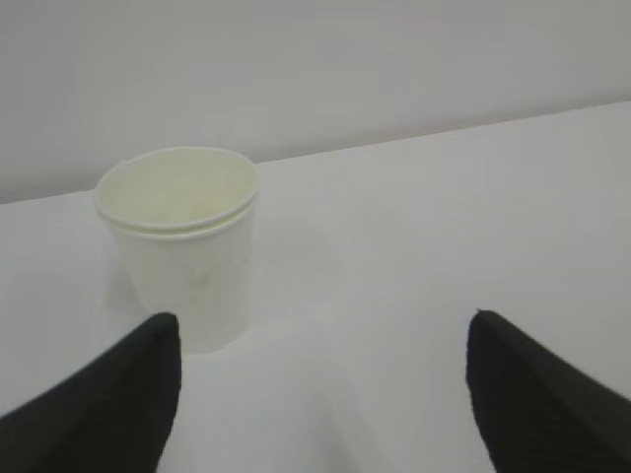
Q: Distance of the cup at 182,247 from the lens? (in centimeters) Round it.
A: 20 centimeters
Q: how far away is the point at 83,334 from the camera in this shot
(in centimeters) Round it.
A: 26 centimeters
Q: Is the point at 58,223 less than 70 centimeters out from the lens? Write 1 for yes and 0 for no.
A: 1
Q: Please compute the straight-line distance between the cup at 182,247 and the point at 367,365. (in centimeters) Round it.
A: 11 centimeters
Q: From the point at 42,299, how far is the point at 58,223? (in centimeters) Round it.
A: 8 centimeters
